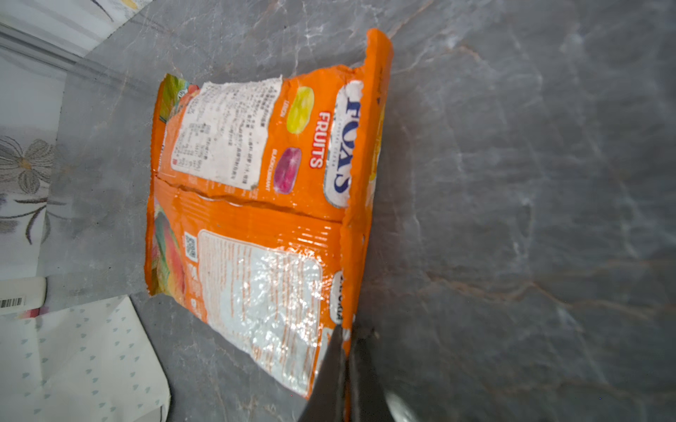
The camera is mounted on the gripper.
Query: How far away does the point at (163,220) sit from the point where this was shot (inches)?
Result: The point at (163,220) sits 6 in from the camera.
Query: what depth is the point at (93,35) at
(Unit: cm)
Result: From where the picture was taken, the point at (93,35) is about 41 cm away.
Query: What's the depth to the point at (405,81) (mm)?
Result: The camera is separated from the point at (405,81) by 98 mm.
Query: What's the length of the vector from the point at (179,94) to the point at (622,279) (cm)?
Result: Measured point to point, the point at (179,94) and the point at (622,279) are 21 cm apart.
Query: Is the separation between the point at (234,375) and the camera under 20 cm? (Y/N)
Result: Y
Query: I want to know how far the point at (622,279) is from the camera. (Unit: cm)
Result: The depth of the point at (622,279) is 6 cm.
